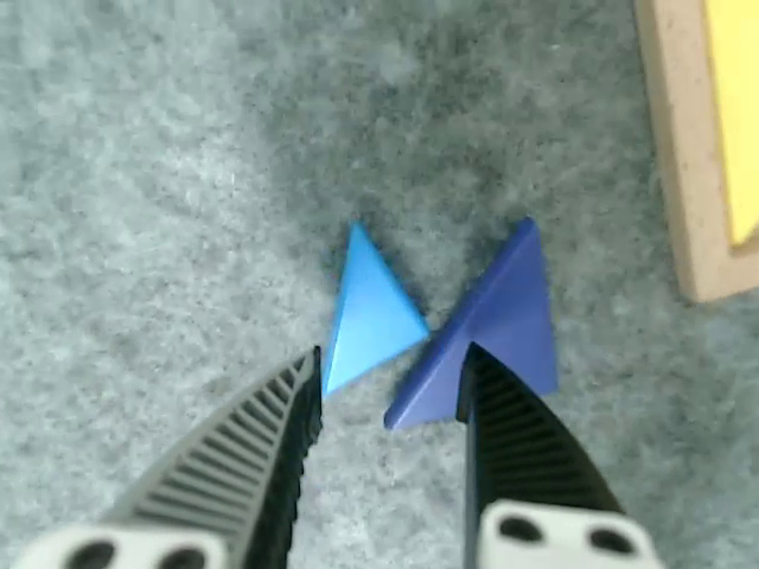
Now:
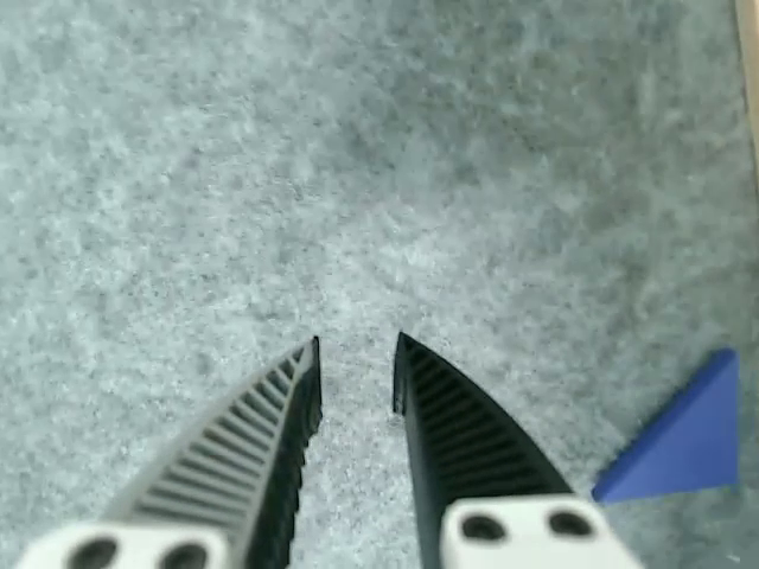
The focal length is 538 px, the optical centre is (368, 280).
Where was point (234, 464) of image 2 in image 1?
on the gripper
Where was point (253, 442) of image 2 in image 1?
on the gripper
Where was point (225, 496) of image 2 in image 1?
on the gripper
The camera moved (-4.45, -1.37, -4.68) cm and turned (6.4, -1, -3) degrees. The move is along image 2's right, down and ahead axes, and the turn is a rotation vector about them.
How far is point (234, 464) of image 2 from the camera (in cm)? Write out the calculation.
Match in image 1: it moves with the camera, so can't triangulate
Estimated depth ≈ 8.8 cm
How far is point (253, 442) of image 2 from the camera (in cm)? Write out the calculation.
Match in image 1: it moves with the camera, so can't triangulate
Estimated depth ≈ 9.3 cm
